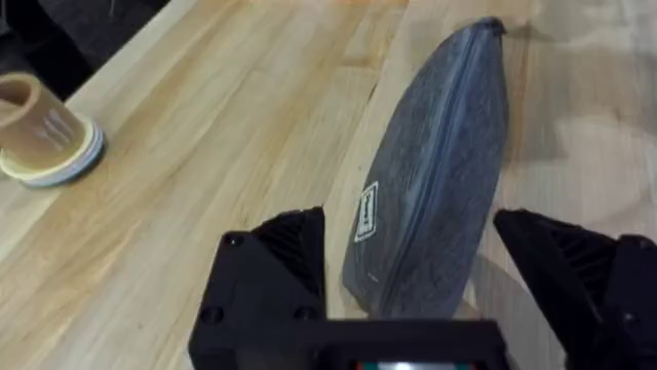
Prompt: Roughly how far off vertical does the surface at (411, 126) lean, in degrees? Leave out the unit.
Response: 33

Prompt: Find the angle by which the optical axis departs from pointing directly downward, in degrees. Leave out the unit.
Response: 36

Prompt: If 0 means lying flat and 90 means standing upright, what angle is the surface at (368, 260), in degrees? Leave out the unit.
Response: 63

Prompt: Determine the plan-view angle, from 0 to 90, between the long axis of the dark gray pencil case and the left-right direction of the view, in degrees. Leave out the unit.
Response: 65

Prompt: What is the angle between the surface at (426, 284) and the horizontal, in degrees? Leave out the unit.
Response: 69

